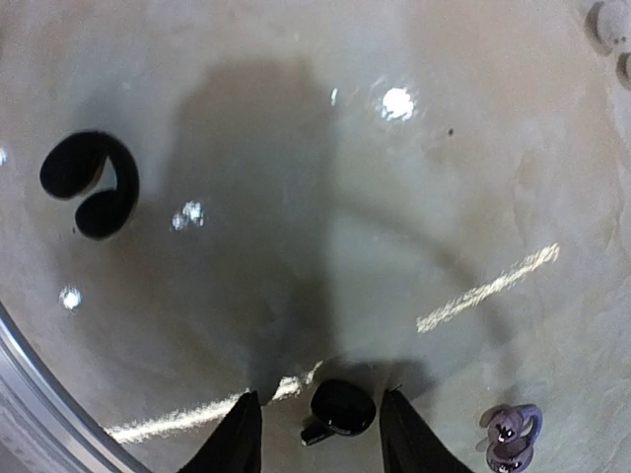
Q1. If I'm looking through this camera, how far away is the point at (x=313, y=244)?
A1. 80 mm

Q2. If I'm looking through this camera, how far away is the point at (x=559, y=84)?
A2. 65 mm

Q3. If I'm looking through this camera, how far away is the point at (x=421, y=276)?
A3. 81 mm

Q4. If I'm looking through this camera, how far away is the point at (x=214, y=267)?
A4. 82 mm

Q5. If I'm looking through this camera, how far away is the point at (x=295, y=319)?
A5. 86 mm

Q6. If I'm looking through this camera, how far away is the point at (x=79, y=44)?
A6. 65 mm

